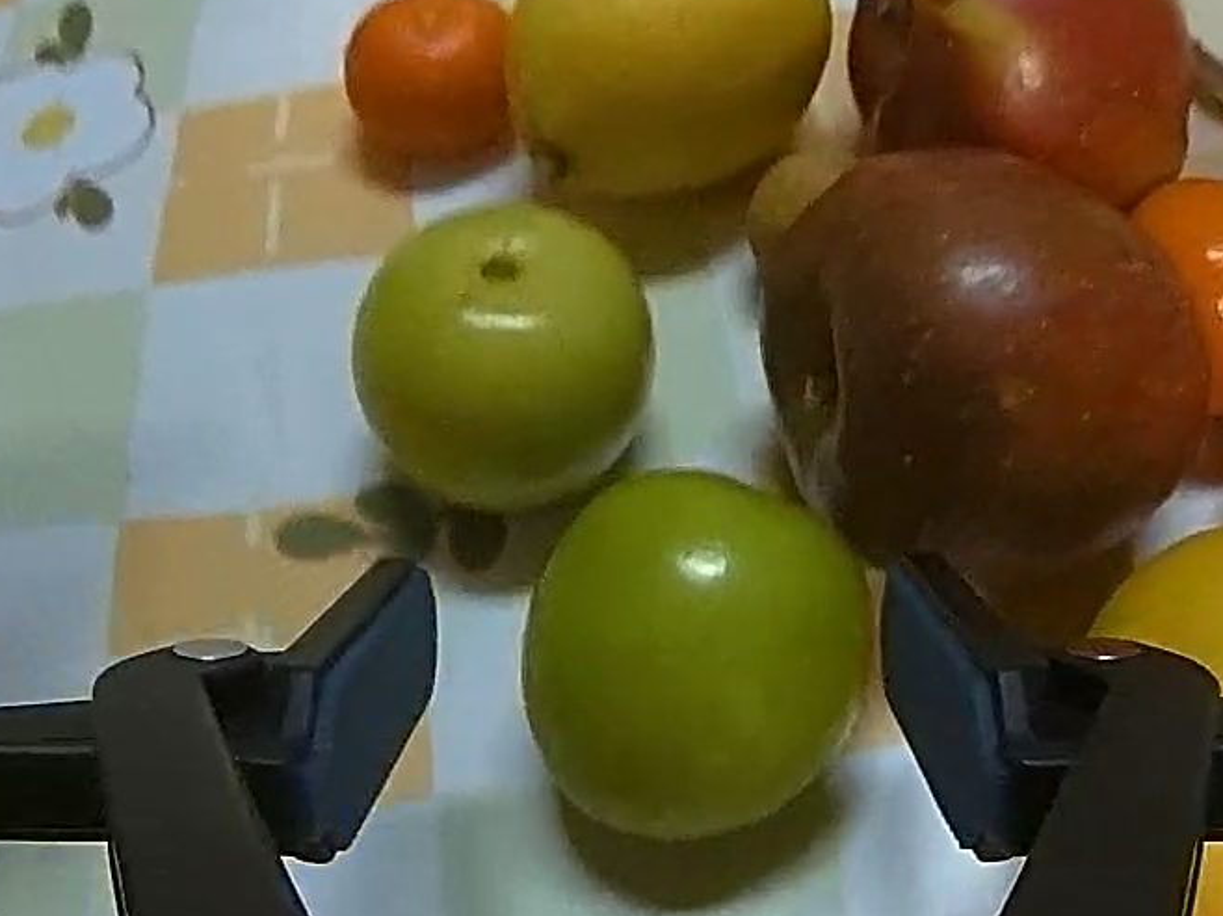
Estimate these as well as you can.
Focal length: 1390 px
If the camera fired its flash, would the green apple located at [696, 643] catch less of that light than the lemon?
A. no
B. yes

A. no

If a robot sorting these two by position mixed up its rule and ordered them right-to-left instead of left-to-right, which comes first, the lemon or the dark red apple located at [982, 357]?
A. the lemon
B. the dark red apple

B. the dark red apple

Looking through the camera, which side of the green apple located at [696, 643] does the dark red apple located at [982, 357] sit on, right or left?
A. right
B. left

A. right

Flicking between left and right images of a stereo camera here, which would appear to jump less: the lemon or the green apple located at [696, 643]?
A. the lemon
B. the green apple

A. the lemon

